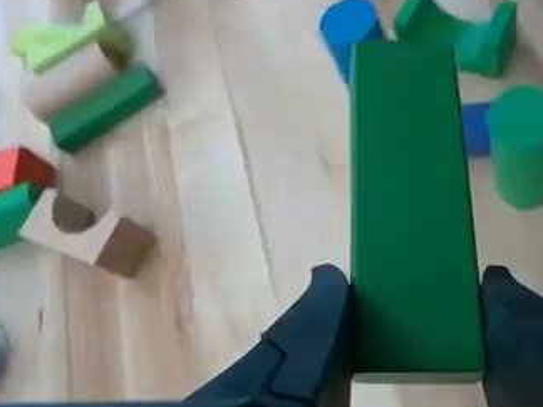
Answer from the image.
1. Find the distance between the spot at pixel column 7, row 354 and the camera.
The camera is 33.0 centimetres from the spot at pixel column 7, row 354.
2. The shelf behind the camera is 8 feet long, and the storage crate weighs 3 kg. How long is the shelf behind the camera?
The shelf behind the camera is 8 feet long.
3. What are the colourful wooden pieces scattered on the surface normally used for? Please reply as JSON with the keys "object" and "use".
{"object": "toy building blocks", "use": "stacking and building structures during play"}
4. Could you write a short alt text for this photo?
A robot gripper holds a green block above a light wooden surface scattered with colourful toy blocks.
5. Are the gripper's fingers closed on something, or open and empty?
The gripper is closed around a block, with a finger on each side of it.
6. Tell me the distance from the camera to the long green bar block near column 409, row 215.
The depth is 10.2 centimetres.
